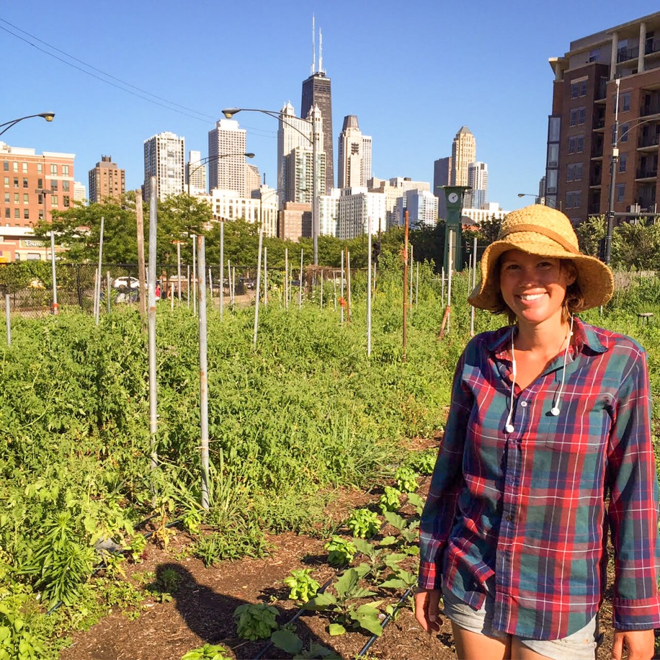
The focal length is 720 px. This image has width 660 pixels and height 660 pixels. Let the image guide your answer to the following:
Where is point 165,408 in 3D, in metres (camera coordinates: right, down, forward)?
(-1.40, 0.68, 6.12)

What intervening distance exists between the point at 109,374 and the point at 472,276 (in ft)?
47.4

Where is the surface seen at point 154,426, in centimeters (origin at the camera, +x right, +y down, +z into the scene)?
(-135, 74, 551)

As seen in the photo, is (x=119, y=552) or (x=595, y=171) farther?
(x=595, y=171)

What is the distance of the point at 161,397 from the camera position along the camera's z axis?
20.3 ft

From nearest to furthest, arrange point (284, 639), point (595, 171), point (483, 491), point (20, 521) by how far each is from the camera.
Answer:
point (483, 491) → point (284, 639) → point (20, 521) → point (595, 171)

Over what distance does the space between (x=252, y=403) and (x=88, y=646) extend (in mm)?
2637

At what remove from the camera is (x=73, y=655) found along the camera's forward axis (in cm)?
359

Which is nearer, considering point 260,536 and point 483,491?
point 483,491

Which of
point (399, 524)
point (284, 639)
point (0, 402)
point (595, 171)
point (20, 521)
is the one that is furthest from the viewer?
point (595, 171)

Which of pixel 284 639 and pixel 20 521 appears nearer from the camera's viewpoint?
pixel 284 639

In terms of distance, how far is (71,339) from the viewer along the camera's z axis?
6836 millimetres

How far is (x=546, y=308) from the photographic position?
2041 mm

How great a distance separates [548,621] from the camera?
75.1 inches

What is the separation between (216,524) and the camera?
5.20m

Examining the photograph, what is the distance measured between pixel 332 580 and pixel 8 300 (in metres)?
8.45

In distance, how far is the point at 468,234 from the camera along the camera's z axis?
50.2 m

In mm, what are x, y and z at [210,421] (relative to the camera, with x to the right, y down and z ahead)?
(-976, 749, 5836)

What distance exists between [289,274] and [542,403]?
18840 millimetres

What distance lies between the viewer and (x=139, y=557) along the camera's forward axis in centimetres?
468

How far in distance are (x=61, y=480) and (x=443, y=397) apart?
19.4 feet

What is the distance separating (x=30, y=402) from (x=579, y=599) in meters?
4.79

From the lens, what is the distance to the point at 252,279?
126 feet
